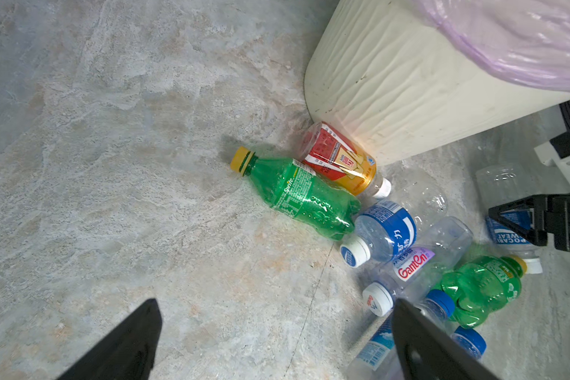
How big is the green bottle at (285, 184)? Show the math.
Actual size ≈ 15.3 cm
Edge pixels: (234, 157), (352, 221)
Apparent size = √((352 - 234)² + (221 - 157)²) = 134 px
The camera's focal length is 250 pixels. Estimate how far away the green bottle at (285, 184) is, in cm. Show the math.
Distance from the camera = focal length · actual size / apparent size = 250 · 15.3 / 134 = 28.5 cm
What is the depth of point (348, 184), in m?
0.32
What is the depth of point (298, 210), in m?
0.28
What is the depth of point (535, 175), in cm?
51.9
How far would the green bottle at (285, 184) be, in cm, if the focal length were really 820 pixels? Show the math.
Distance from the camera = focal length · actual size / apparent size = 820 · 15.3 / 134 = 93.6 cm
